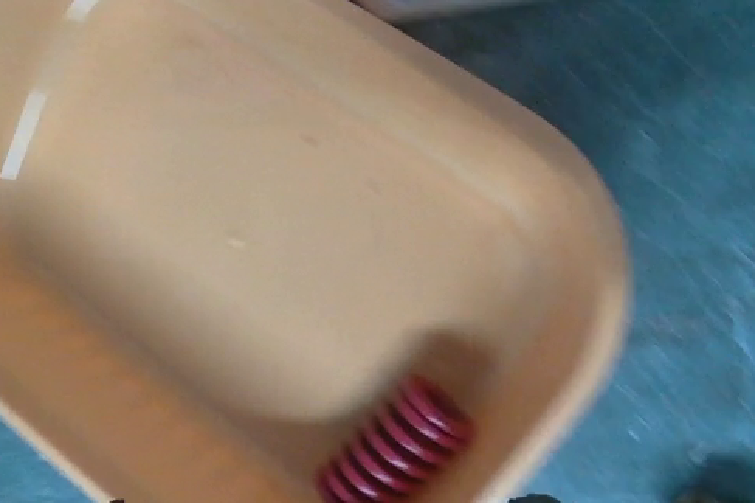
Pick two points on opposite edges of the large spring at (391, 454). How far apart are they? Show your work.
Actual span ≈ 2.8 cm
Opposite edges: (364, 427), (421, 484)
Apparent span = sqrt((421 - 364)^2 + (484 - 427)^2) = 81 px
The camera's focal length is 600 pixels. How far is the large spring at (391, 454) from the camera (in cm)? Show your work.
Depth = focal length * actual span / apparent span = 600 * 2.8 / 81 = 20.7 cm
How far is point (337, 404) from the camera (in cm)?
23.1
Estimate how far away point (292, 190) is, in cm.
22.5
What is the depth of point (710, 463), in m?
0.196
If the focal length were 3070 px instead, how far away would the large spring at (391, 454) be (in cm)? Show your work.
Depth = focal length * actual span / apparent span = 3070 * 2.8 / 81 = 106.1 cm
